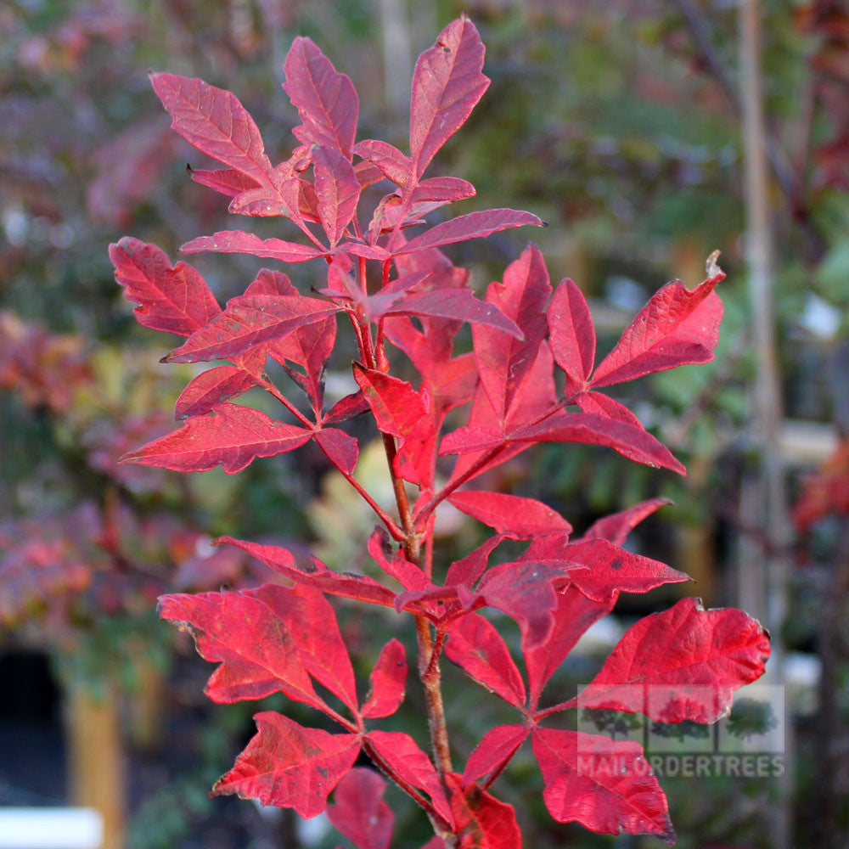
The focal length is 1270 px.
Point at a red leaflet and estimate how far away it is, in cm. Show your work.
Location: (682, 665)
Opposite edges: (578, 697), (768, 638)
Size in pixels = √((768 − 578)² + (697 − 638)²) = 199 px
Physical size ≈ 6.0 cm
Distance from the camera = focal length × physical size / size in pixels = 1270 × 6.0 / 199 = 38.3 cm
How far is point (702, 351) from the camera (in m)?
0.375
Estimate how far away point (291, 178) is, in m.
0.379
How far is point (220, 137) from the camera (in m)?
0.376
